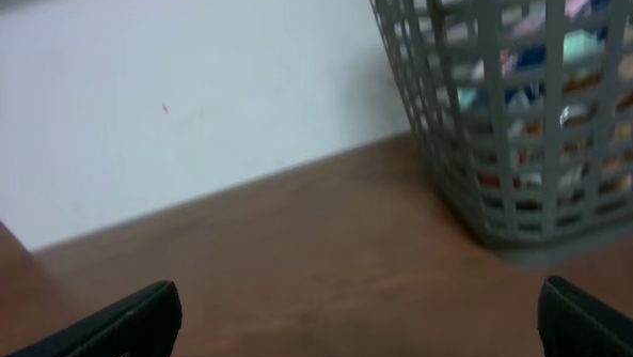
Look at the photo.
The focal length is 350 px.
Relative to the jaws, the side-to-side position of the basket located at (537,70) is 11.2 cm to the right.
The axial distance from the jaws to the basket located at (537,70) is 13.6 cm.
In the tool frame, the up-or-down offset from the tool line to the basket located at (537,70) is 4.1 cm up.
